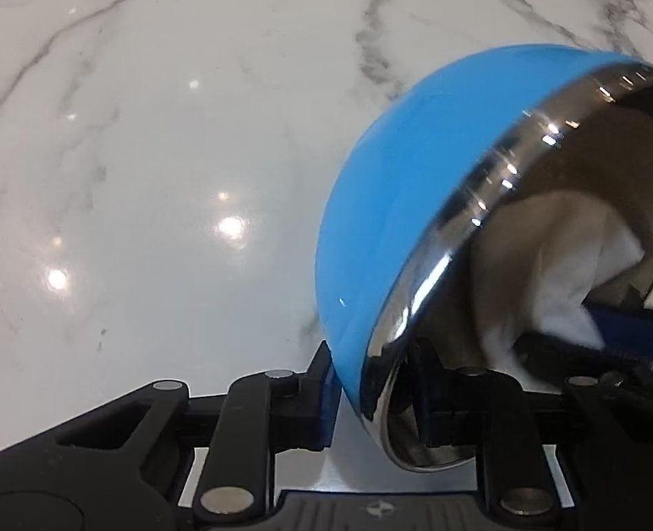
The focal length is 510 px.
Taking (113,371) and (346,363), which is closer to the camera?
(346,363)

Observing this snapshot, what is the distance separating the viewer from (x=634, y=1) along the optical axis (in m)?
0.360

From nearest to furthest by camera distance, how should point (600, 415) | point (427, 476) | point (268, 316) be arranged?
point (600, 415), point (427, 476), point (268, 316)

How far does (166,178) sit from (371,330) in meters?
0.166

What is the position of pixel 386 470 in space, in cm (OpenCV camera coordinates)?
(1.9, 7.0, 16.4)

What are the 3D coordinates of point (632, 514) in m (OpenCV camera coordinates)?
(0.037, 0.032, 0.050)

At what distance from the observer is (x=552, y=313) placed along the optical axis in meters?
0.158

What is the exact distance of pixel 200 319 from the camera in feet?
0.632

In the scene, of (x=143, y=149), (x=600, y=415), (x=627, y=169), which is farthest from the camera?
(x=143, y=149)

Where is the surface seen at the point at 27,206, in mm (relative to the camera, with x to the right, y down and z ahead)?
(-145, -26, 215)

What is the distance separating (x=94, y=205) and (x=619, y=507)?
22.6cm

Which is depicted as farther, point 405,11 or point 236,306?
point 405,11

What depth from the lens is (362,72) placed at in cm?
27.0

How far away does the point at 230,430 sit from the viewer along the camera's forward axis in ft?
0.267

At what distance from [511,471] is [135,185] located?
20.6 centimetres

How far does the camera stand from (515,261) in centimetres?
15.3

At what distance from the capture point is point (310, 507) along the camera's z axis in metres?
0.060

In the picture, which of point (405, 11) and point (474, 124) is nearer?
point (474, 124)

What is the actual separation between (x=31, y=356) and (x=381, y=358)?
0.158 metres

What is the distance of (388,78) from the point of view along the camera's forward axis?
269 millimetres

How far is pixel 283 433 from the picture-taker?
3.82 inches

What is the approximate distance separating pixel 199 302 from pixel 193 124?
98 millimetres
